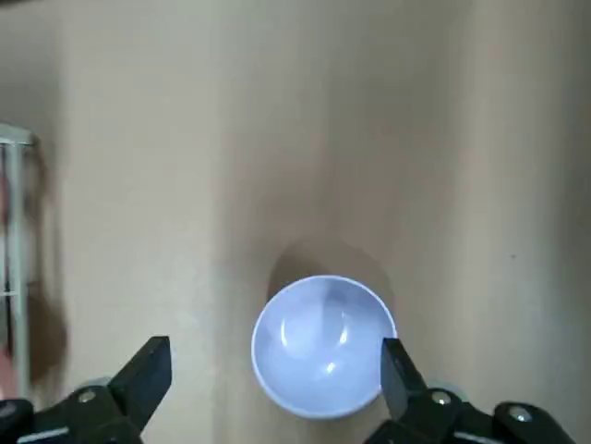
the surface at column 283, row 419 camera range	394 millimetres.
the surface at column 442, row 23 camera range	372 millimetres.
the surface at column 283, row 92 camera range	366 millimetres.
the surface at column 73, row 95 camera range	352 millimetres.
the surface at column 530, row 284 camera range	401 millimetres.
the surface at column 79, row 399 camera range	95 millimetres.
